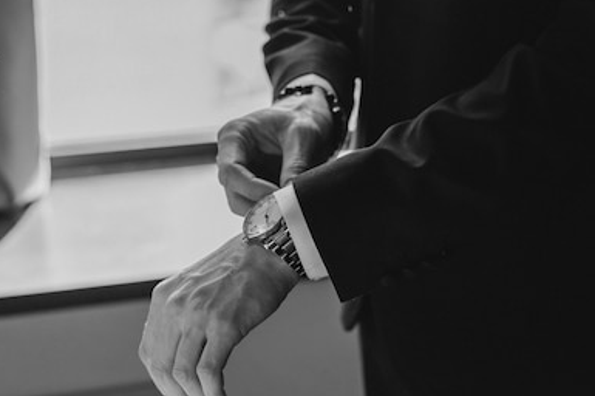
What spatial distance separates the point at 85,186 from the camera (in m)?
1.67

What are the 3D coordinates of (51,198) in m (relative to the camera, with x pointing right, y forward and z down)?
(-0.40, 1.62, 0.00)

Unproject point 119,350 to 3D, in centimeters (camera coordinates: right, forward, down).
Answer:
(-24, 135, 21)

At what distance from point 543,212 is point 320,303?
25.5 inches

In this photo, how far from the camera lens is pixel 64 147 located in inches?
67.3

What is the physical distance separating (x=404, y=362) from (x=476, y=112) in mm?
343

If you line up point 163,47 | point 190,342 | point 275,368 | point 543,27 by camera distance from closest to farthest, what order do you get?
point 190,342 < point 543,27 < point 275,368 < point 163,47

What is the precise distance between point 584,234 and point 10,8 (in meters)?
0.96

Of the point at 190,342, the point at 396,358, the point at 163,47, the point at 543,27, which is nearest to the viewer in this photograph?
the point at 190,342

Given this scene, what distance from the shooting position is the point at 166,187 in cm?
165

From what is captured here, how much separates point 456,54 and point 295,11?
0.28 m

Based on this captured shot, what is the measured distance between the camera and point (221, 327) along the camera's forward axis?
2.16 feet

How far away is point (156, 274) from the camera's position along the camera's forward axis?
1.31 m

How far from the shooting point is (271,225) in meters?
0.69

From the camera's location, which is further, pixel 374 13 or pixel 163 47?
pixel 163 47

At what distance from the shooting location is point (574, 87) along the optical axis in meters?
0.64

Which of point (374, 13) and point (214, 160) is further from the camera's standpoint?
point (214, 160)

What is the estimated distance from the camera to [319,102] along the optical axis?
3.12 ft

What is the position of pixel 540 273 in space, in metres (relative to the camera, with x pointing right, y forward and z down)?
(0.21, 0.84, 0.06)

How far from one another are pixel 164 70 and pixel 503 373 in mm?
1007

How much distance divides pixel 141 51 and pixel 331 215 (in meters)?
1.10

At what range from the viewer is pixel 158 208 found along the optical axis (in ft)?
5.14

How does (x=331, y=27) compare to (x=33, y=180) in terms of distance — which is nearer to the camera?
(x=331, y=27)
